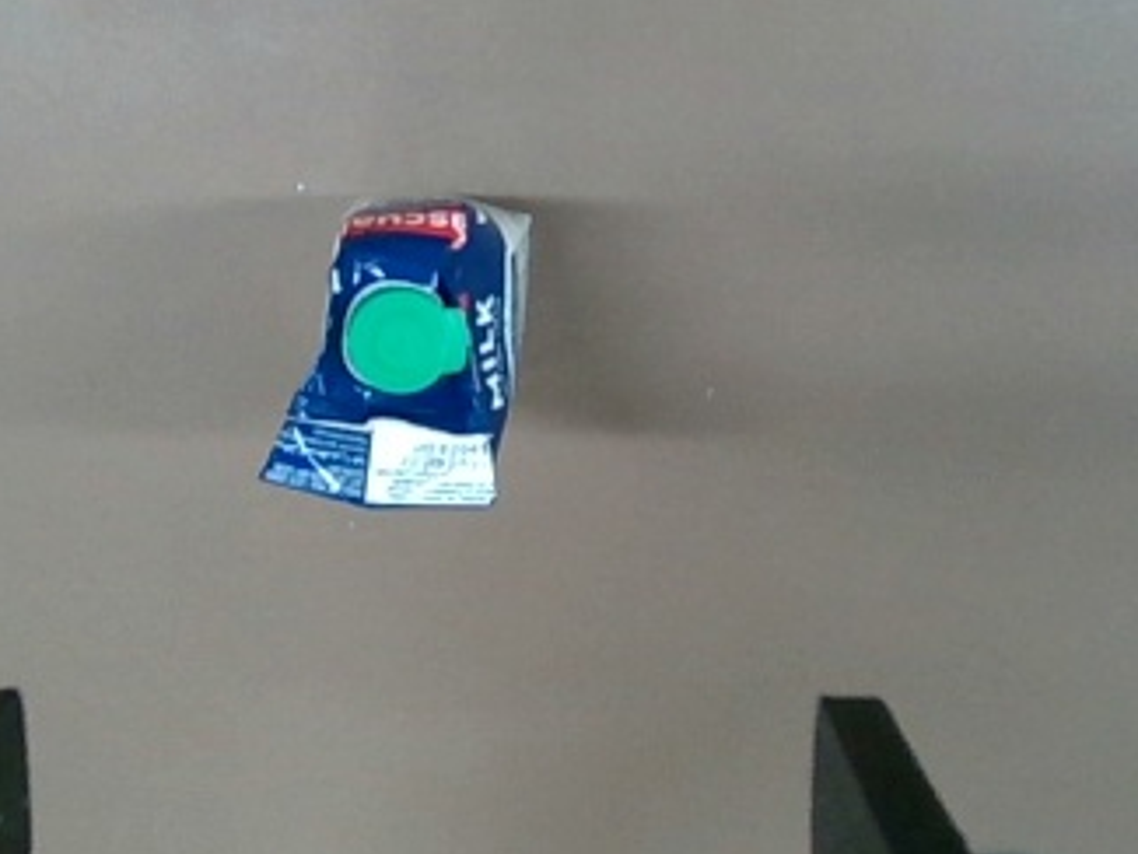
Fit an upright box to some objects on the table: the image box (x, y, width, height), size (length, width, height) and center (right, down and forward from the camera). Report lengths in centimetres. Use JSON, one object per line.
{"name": "blue snack packet", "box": [263, 200, 266, 308], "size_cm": [8.7, 6.3, 20.1], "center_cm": [-4.8, -4.4, 48.6]}

